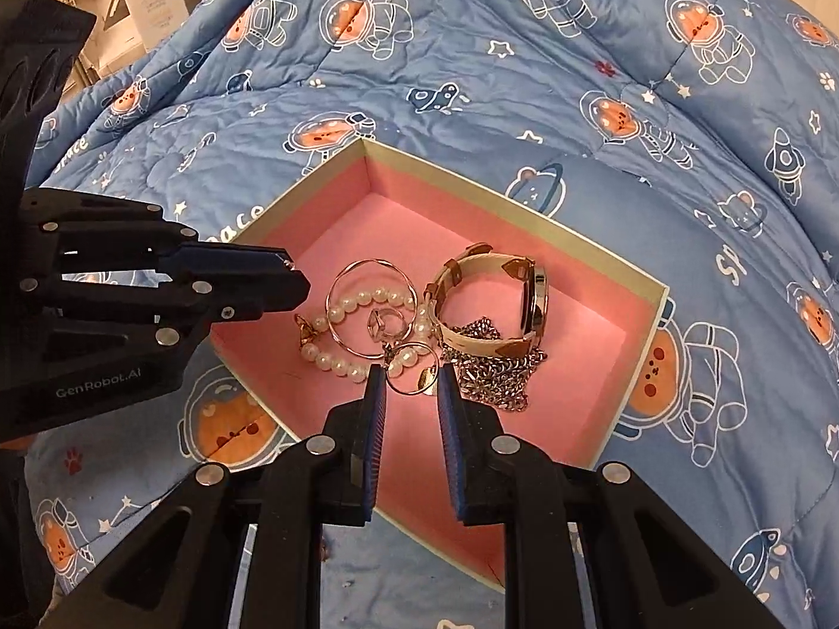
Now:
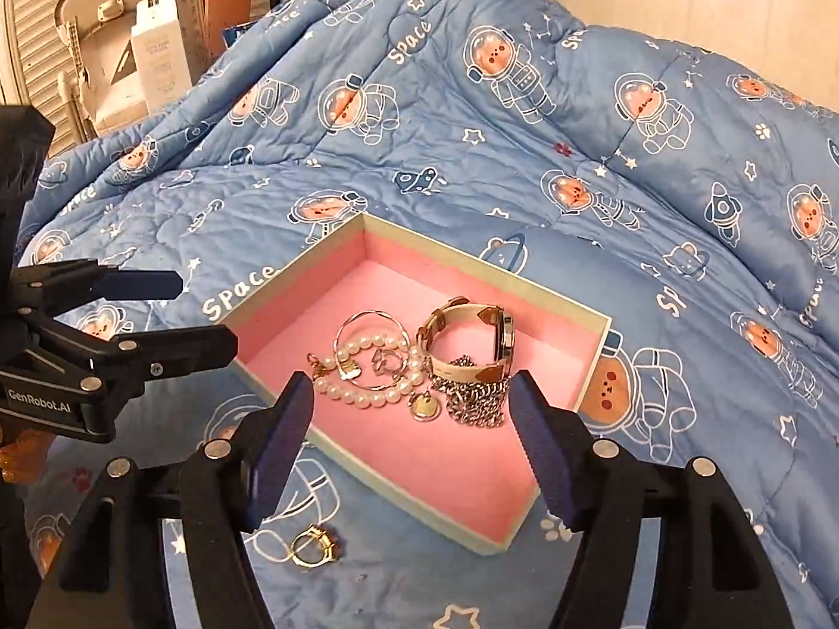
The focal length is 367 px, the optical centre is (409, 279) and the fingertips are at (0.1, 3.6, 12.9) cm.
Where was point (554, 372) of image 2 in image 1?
[593, 344]
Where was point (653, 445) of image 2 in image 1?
[696, 445]
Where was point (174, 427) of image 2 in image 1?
[156, 404]
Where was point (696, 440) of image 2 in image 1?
[742, 443]
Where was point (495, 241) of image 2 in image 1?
[526, 172]
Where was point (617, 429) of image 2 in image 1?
[659, 423]
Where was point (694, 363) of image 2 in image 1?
[750, 346]
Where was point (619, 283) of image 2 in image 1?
[672, 236]
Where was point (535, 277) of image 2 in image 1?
[574, 223]
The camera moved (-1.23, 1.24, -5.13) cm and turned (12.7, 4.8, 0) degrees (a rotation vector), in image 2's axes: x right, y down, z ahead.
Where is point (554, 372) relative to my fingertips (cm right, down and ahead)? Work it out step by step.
Match in image 1: (593, 344)
Lens distortion: significant, but it mostly cancels in the depth
Corrected for the turn = (593, 344) rotated by (-12.7, -4.8, 0) degrees = (566, 428)
Disparity in y = 428 - 372 = 56 px
Pixels from centre = 428 - 279 = 149 px
Depth = (focal length * move down - pixels from centre * move ahead) / disparity = (367 * 1.24 - 149 * (-5.13)) / 56 = (455.08 - (-764.37)) / 56 = 1219.45 / 56 = 21.8 cm
Right of the camera ≈ 9.3 cm
Down from the camera ≈ 6.0 cm
Offset = (right, down, depth) - fingertips = (9.3, 6.0, 21.8) - (0.1, 3.6, 12.9) = (9.2, 2.4, 8.9) cm
Would the fingertips close on that exact spot? no
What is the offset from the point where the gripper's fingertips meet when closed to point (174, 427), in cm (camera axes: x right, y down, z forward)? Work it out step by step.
Match in image 1: (156, 404)
Lens distortion: too large to triangulate
Depth ≈ 19.4 cm
Right of the camera ≈ -15.7 cm
Down from the camera ≈ 9.9 cm
Offset = (right, down, depth) - fingertips = (-15.7, 9.9, 19.4) - (0.1, 3.6, 12.9) = (-15.8, 6.3, 6.5) cm
Would the fingertips close on that exact spot? no
